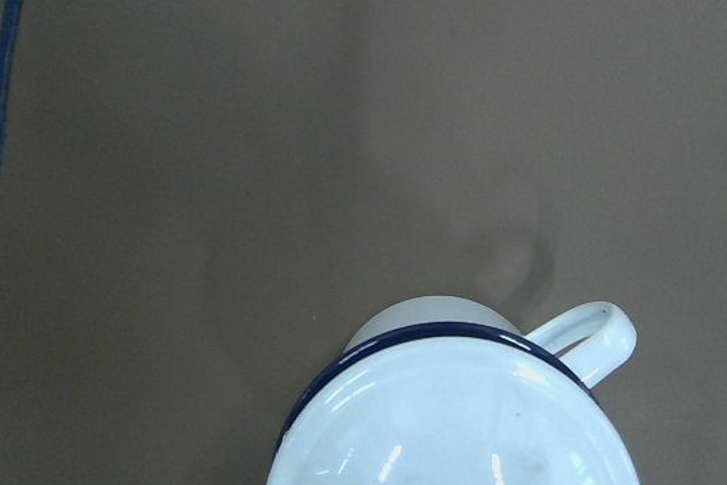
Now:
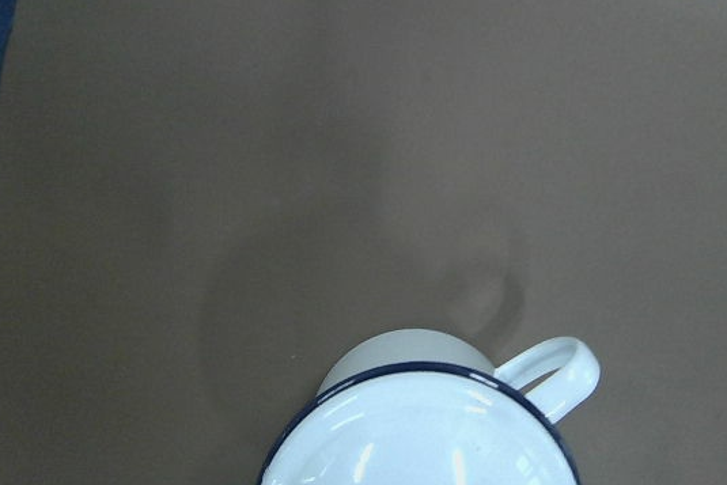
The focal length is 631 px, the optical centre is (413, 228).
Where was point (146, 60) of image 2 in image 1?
[165, 14]
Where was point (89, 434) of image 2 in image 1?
[104, 398]
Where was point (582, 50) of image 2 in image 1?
[618, 5]
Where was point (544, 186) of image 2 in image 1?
[577, 147]
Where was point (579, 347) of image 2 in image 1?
[614, 311]
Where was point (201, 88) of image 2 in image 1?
[222, 43]
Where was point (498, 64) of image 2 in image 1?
[530, 19]
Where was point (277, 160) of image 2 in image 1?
[300, 118]
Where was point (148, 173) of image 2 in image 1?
[167, 130]
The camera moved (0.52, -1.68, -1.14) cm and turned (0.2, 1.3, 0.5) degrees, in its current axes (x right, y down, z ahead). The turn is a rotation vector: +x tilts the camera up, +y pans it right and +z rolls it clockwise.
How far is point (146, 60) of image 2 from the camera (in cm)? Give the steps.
Same point in image 1: (165, 14)
Lens distortion: small
Without the rotation = (165, 14) rotated by (-0.2, -1.3, -0.5) degrees = (147, 17)
Shift in y = 17 - 60 = -43 px
Pixels from centre = 17 - 228 = -211 px
Depth = (focal length · move down - pixels from centre · move ahead) / shift = (631 · (-1.68) - (-211) · (-1.14)) / (-43) = (-1060.08 - 240.54) / (-43) = -1300.62 / (-43) = 30.2 cm
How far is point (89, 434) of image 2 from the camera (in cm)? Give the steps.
Same point in image 1: (104, 398)
Lens distortion: small
Without the rotation = (104, 398) rotated by (-0.2, -1.3, -0.5) degrees = (87, 405)
Shift in y = 405 - 434 = -29 px
Pixels from centre = 405 - 228 = 177 px
Depth = (focal length · move down - pixels from centre · move ahead) / shift = (631 · (-1.68) - 177 · (-1.14)) / (-29) = (-1060.08 - (-201.78)) / (-29) = -858.3 / (-29) = 29.6 cm
